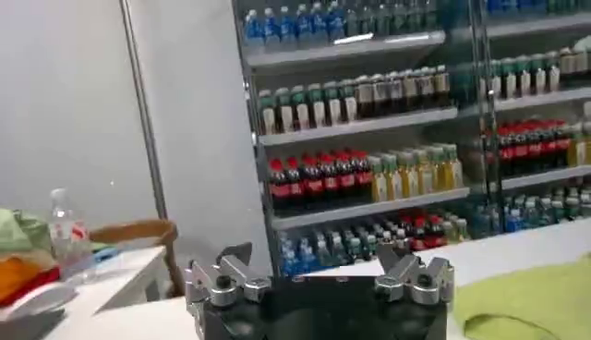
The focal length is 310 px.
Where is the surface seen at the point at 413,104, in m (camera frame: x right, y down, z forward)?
(0.528, -0.312, 1.375)

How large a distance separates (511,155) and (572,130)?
1.109ft

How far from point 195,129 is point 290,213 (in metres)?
0.859

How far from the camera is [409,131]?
66.84 inches

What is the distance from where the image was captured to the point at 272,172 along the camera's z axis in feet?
4.344

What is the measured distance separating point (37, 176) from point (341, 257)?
1.795 metres

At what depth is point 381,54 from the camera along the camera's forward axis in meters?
1.412

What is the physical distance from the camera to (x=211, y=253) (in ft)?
6.107

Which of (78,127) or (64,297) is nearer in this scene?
(64,297)

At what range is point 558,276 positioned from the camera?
0.433 meters

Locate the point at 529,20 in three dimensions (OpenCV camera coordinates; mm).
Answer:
(1092, -716, 1417)

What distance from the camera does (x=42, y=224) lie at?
0.749m

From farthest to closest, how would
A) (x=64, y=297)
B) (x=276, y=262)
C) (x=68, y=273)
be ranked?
(x=276, y=262), (x=68, y=273), (x=64, y=297)

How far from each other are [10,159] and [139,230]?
0.945m

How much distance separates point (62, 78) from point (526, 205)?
2546mm

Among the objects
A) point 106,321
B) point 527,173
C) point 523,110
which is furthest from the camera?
point 523,110

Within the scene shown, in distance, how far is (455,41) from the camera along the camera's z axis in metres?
1.302

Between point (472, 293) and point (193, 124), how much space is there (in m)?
1.676

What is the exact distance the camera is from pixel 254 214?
6.056 feet

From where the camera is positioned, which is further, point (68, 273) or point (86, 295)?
point (68, 273)

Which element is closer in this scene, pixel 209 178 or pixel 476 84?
pixel 476 84

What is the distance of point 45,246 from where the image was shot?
29.39 inches

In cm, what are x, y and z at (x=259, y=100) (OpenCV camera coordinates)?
(-15.7, -31.6, 131.2)
